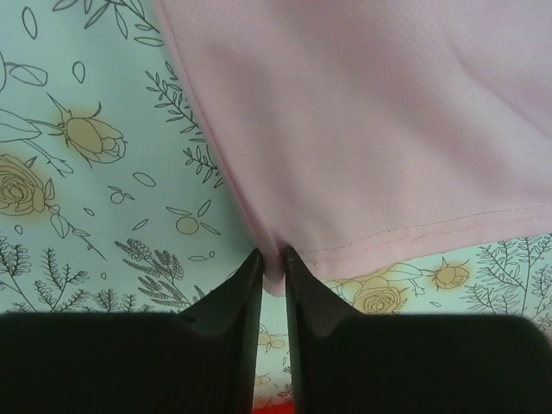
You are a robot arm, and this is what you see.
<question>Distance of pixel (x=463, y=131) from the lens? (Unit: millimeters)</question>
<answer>121 millimeters.</answer>
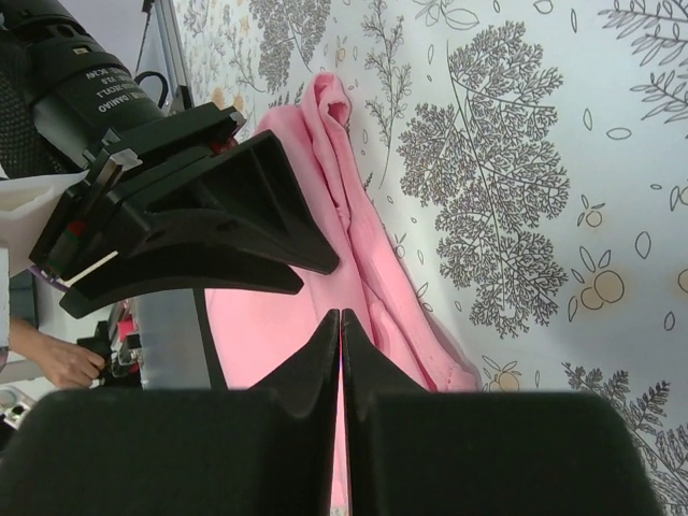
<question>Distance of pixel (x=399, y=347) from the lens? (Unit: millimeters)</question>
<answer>220 millimeters.</answer>
